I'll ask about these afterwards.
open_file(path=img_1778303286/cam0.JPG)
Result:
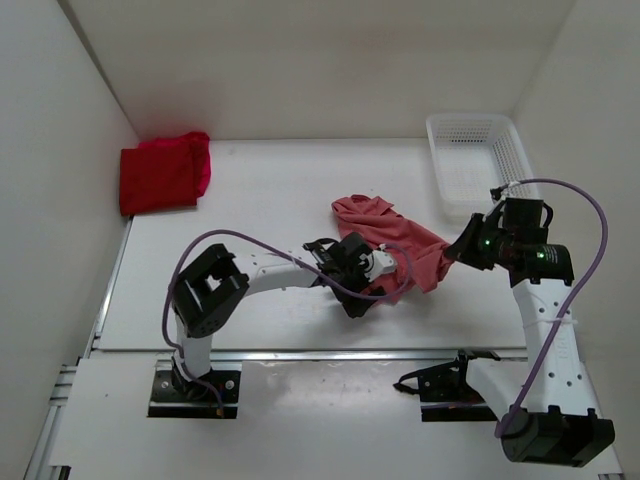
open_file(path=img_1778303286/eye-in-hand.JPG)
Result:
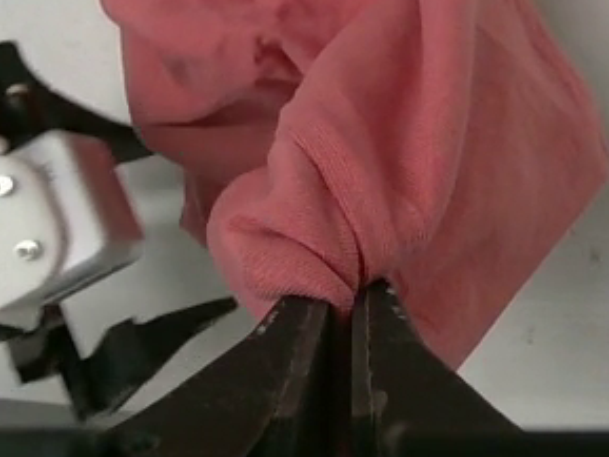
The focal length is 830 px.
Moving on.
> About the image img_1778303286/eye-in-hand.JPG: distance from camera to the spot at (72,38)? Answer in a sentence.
The distance between the lens and the spot at (72,38) is 16.8 inches.
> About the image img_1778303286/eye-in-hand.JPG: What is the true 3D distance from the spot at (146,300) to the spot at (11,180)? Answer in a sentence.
Measured point to point, the spot at (146,300) and the spot at (11,180) are 9.0 inches apart.
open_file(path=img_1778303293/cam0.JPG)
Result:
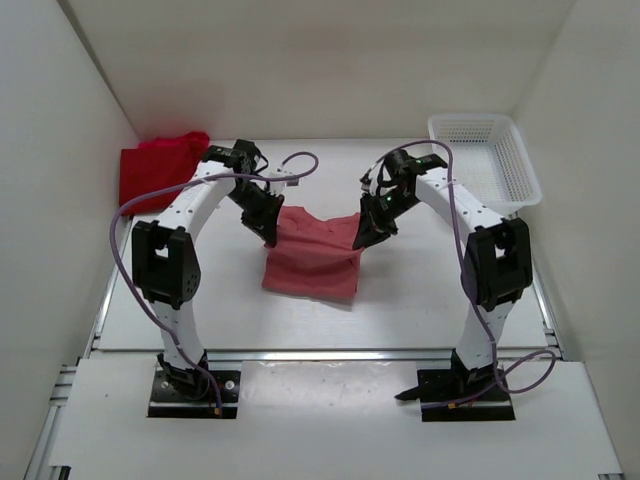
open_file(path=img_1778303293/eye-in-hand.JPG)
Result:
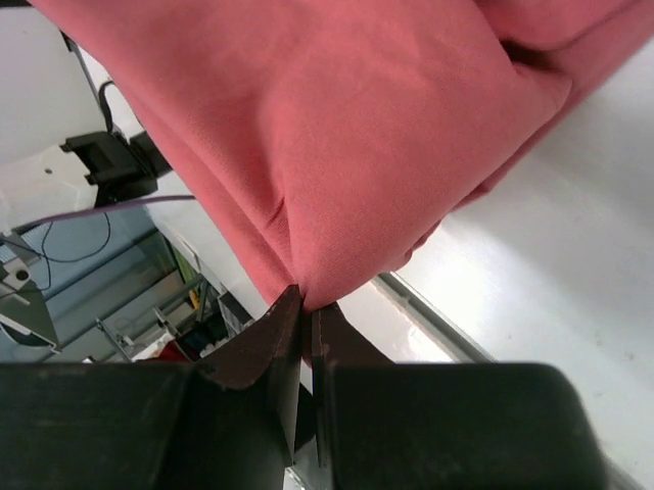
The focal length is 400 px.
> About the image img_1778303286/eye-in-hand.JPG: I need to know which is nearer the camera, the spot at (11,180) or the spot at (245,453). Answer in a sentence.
Of the spot at (11,180) and the spot at (245,453), the lower depth value goes to the spot at (245,453).
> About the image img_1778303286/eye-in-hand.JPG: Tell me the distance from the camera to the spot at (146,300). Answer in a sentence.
The spot at (146,300) has a depth from the camera of 17.7 inches.
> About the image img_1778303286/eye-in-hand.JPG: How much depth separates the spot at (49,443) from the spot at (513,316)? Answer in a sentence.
The depth of the spot at (513,316) exceeds that of the spot at (49,443) by 12.0 inches.
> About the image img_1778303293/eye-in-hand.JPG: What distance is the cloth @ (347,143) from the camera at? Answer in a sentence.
The z-distance from the camera to the cloth @ (347,143) is 6.2 inches.
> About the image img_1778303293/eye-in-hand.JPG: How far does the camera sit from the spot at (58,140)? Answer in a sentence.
The distance between the lens and the spot at (58,140) is 29.2 inches.
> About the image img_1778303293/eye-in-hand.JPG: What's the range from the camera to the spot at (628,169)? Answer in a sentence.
The spot at (628,169) lies at roughly 7.0 inches from the camera.
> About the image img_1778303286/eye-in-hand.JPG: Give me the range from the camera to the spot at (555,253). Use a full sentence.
The distance from the camera to the spot at (555,253) comes out to 12.8 inches.
